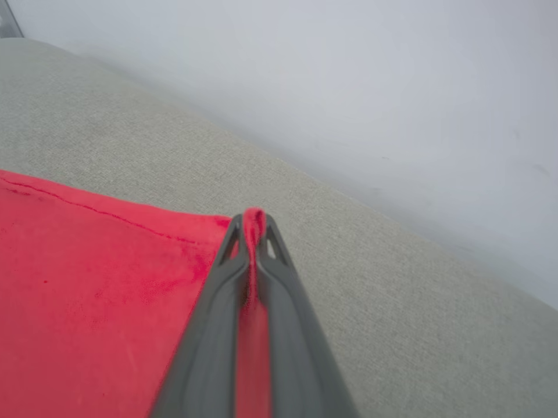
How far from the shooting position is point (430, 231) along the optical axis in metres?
0.507

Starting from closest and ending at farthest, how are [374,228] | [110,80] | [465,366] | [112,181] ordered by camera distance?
1. [465,366]
2. [112,181]
3. [374,228]
4. [110,80]

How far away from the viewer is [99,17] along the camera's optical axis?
564mm

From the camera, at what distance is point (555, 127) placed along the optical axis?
1.097 ft

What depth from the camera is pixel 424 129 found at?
407 mm

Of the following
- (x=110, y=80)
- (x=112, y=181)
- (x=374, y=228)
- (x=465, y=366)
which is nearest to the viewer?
(x=465, y=366)

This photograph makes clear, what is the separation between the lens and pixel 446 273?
333 millimetres

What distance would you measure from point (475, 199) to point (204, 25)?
0.507 meters

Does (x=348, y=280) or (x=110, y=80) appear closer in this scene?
(x=348, y=280)

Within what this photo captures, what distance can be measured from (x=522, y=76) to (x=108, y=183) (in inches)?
18.56

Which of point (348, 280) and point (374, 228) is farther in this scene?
point (374, 228)

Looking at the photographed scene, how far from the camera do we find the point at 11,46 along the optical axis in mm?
460

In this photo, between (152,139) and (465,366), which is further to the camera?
(152,139)

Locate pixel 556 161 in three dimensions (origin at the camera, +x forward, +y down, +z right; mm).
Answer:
(355, -57, 330)

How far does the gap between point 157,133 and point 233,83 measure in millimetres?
201

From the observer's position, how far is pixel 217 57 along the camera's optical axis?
48.8cm

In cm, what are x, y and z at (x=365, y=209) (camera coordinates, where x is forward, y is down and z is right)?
(36.9, 0.0, 10.8)

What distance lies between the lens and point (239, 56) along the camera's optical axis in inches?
18.36

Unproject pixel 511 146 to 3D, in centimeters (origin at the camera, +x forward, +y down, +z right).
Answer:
(36.9, -7.7, 28.6)

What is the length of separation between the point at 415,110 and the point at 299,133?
0.612 ft

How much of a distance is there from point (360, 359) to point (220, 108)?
0.495 metres

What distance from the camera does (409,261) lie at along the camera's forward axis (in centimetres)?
32.9

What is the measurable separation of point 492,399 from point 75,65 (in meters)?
0.713
